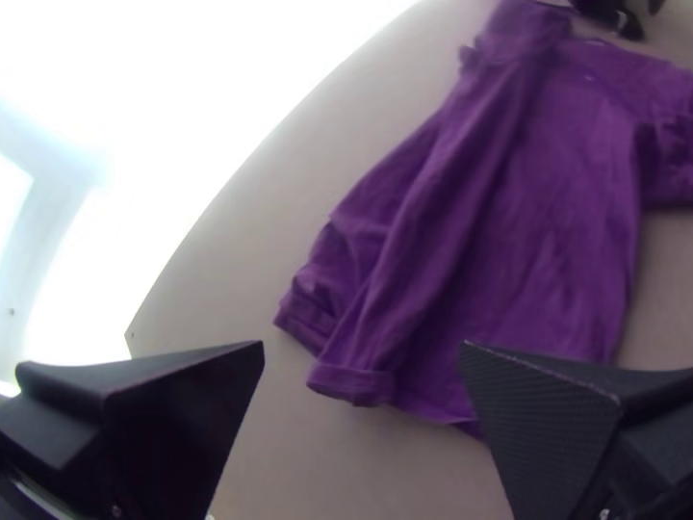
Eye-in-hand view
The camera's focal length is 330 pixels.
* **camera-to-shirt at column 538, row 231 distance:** 240 millimetres
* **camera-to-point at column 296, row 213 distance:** 381 millimetres
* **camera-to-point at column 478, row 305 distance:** 243 millimetres
